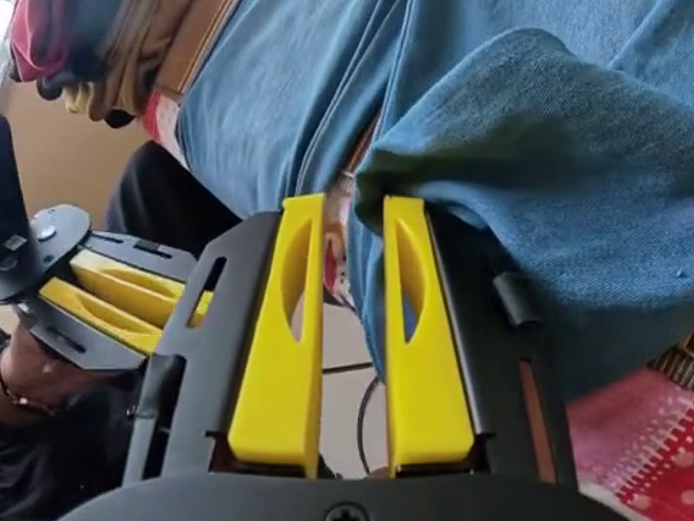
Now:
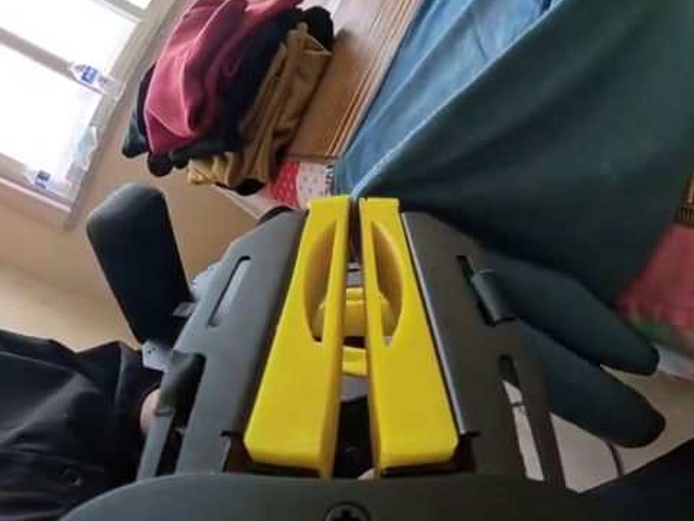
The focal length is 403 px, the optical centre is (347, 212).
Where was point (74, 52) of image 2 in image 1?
out of view
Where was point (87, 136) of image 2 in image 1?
[1, 50]
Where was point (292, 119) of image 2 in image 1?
[161, 38]
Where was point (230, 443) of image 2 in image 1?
on the gripper
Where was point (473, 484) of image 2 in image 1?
on the gripper
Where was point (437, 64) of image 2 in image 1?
out of view
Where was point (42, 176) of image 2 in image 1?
out of view
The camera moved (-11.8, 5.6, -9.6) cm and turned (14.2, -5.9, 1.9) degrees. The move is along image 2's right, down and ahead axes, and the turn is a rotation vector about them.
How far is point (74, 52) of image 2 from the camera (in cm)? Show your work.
In image 1: out of view, so can't triangulate
Depth ≈ 140.7 cm
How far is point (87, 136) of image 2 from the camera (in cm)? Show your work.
In image 1: (1, 50)
Lens distortion: too large to triangulate
Depth ≈ 142.6 cm
